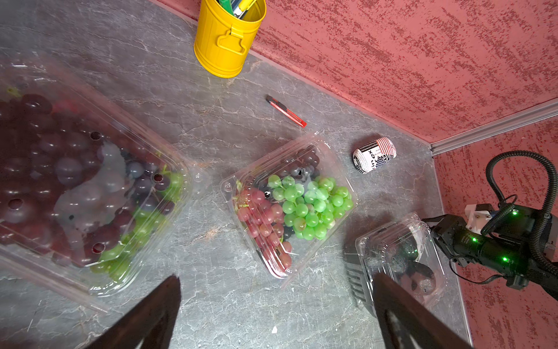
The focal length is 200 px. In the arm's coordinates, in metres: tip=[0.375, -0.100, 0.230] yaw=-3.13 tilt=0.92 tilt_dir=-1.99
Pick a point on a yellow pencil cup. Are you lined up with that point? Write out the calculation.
Yellow pencil cup: pixel (225, 35)
Going straight down, the gripper lands at: (202, 260)
Gap right in the picture: about -0.018 m (as if seen from straight overhead; perspective puts the point's pixel right of the landing spot)
Gap up in the picture: about 0.287 m
Picture right, in the arm's axes = (cos(yaw), sin(yaw)) = (cos(-3.13), sin(-3.13)) = (-1.000, -0.012)
Picture up, in the arm's axes = (-sin(yaw), cos(yaw)) = (0.012, -1.000)
Move = gap right * picture right + gap up * picture up = -0.018 * (-1.000, -0.012) + 0.287 * (0.012, -1.000) = (0.021, -0.287) m
Goal = tip + move = (0.375, -0.100) + (0.021, -0.287) = (0.396, -0.387) m
Distance to move = sqrt(0.021^2 + (-0.287)^2) = 0.288 m
Lined up (within 0.02 m)? 0.288 >= 0.02, so no
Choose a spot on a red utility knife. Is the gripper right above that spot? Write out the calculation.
Red utility knife: pixel (272, 101)
Going straight down, the gripper lands at: (202, 260)
Gap right in the picture: about 0.099 m
Gap up in the picture: about 0.278 m
Picture right, in the arm's axes = (cos(yaw), sin(yaw)) = (cos(-3.13), sin(-3.13)) = (-1.000, -0.012)
Picture up, in the arm's axes = (-sin(yaw), cos(yaw)) = (0.012, -1.000)
Move = gap right * picture right + gap up * picture up = 0.099 * (-1.000, -0.012) + 0.278 * (0.012, -1.000) = (-0.096, -0.279) m
Goal = tip + move = (0.375, -0.100) + (-0.096, -0.279) = (0.279, -0.379) m
Distance to move = sqrt((-0.096)^2 + (-0.279)^2) = 0.295 m
Lined up (within 0.02 m)? 0.295 >= 0.02, so no
